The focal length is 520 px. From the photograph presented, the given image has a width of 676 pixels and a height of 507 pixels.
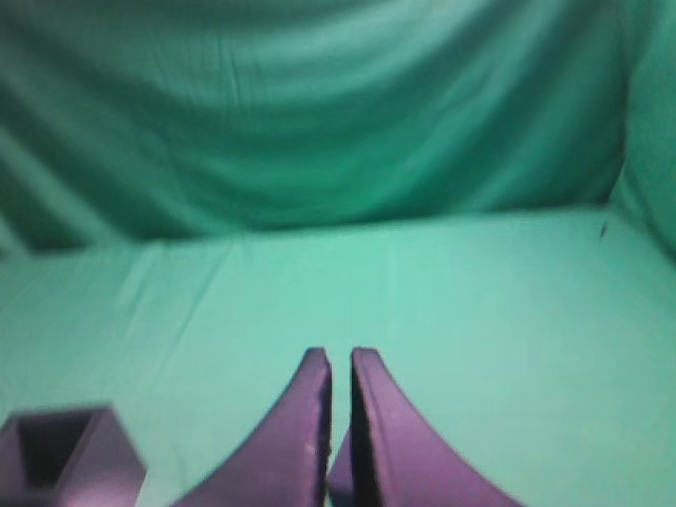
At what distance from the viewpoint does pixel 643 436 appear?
14.94 inches

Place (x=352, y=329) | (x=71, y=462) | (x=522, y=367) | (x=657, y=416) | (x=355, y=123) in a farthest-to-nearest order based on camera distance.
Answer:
(x=355, y=123), (x=352, y=329), (x=522, y=367), (x=657, y=416), (x=71, y=462)

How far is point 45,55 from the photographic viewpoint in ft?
2.302

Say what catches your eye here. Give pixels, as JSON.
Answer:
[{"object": "dark block", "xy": [63, 457]}]

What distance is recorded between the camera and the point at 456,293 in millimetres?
572

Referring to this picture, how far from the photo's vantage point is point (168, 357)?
555 millimetres

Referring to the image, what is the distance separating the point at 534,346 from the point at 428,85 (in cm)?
35.5

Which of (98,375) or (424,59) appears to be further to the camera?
(424,59)

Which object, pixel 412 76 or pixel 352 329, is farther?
pixel 412 76

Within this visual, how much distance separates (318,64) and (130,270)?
39.4 cm

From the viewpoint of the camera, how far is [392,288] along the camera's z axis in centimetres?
59.9

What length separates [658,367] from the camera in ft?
1.426

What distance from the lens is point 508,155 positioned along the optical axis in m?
0.706

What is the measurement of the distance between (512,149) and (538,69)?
0.350 ft

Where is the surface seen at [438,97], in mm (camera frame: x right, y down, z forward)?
(128, -178, 674)

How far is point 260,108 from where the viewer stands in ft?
2.326

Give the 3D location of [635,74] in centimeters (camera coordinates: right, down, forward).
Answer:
(34.9, -19.0, 61.9)

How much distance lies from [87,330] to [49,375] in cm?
7.9
